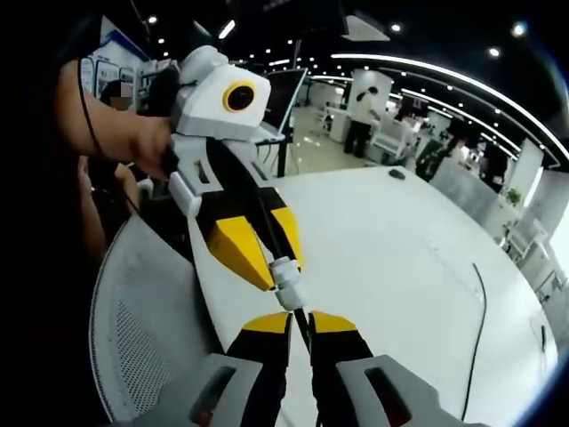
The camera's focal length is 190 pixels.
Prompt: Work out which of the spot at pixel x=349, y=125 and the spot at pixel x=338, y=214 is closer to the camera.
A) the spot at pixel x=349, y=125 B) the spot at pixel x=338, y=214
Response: B

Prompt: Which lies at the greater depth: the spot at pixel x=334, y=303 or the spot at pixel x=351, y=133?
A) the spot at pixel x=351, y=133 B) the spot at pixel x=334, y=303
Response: A

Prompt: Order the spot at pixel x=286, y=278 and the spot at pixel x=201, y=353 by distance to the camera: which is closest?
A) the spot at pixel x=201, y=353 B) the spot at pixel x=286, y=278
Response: B

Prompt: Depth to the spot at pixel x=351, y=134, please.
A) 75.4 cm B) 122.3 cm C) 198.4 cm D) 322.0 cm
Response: D

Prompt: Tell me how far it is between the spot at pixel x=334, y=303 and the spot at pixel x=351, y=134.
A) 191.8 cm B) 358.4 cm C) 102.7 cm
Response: B

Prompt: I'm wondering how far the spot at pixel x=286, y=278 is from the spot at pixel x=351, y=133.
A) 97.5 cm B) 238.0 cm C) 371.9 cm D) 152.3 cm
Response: C

